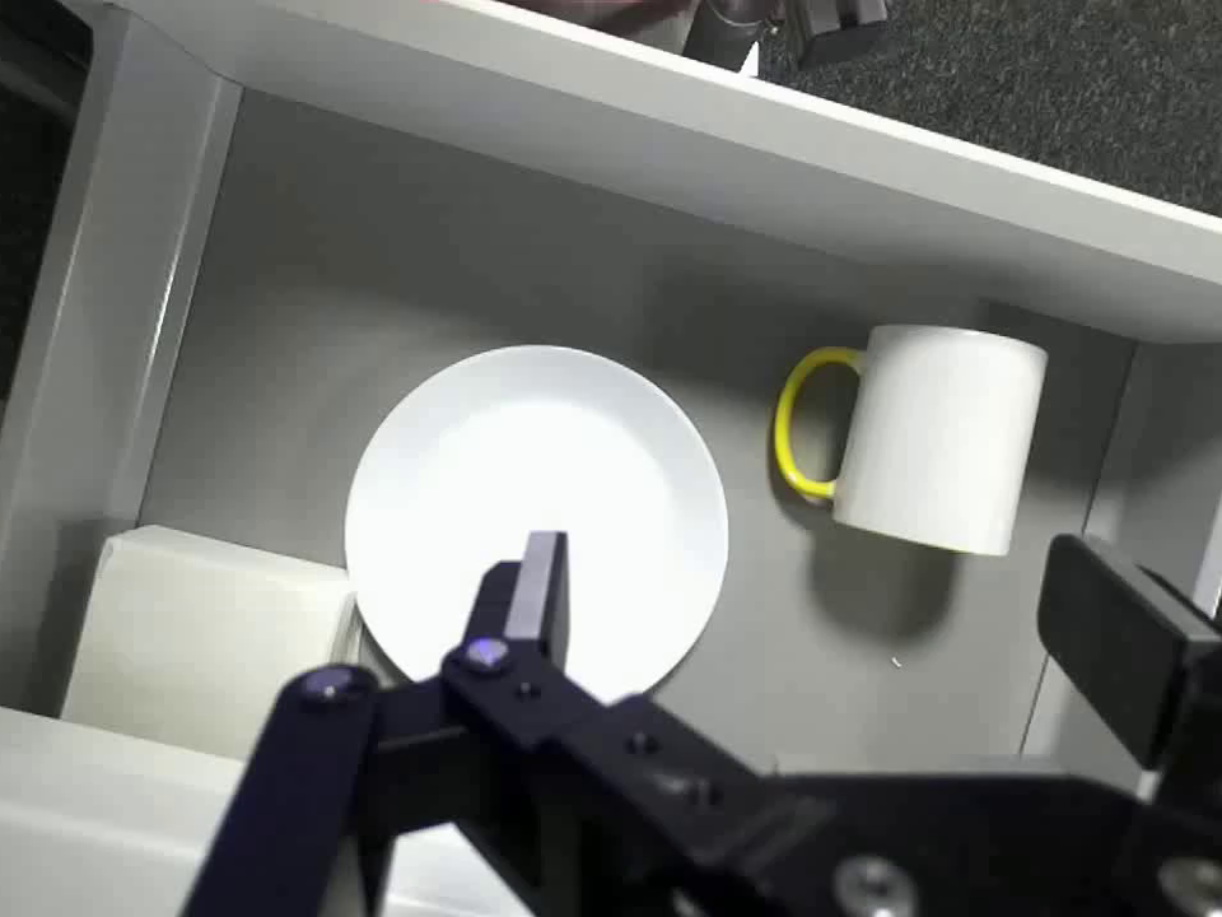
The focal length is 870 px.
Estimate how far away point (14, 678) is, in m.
0.394
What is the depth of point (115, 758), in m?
0.331
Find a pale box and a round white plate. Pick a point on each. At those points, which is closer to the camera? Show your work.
Pale box: pixel (196, 624), depth: about 39.8 cm
Round white plate: pixel (540, 446), depth: about 44.7 cm
Comparison: 39.8 < 44.7
Closer: pale box
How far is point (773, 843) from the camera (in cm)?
7.5
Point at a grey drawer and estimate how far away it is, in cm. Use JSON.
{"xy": [336, 242], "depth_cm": 43.6}
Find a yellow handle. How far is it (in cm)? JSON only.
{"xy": [783, 433], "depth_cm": 44.5}
